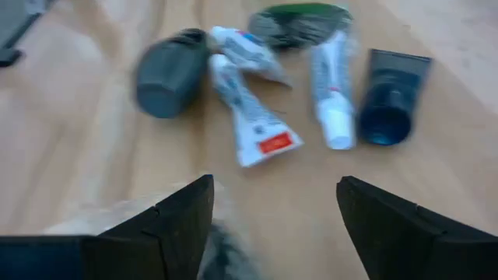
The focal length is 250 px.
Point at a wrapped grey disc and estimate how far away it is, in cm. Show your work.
Pixel: (299, 22)
Opposite edges: (249, 31), (352, 19)
Size in the image = √((352 - 249)² + (31 - 19)²) = 104 px
Actual size ≈ 9.8 cm
Distance = focal length · actual size / size in the image = 250 · 9.8 / 104 = 23.6 cm
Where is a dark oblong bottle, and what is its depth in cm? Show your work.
Pixel: (172, 71)
Opposite edges: (140, 59), (201, 82)
Size in the image = √((201 - 140)² + (82 - 59)²) = 65 px
Actual size ≈ 4.3 cm
Distance = focal length · actual size / size in the image = 250 · 4.3 / 65 = 16.5 cm
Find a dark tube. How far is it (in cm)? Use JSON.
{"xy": [389, 98], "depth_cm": 14.2}
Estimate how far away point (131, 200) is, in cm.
15.0
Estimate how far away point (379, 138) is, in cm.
14.6
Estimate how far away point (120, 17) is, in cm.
30.6
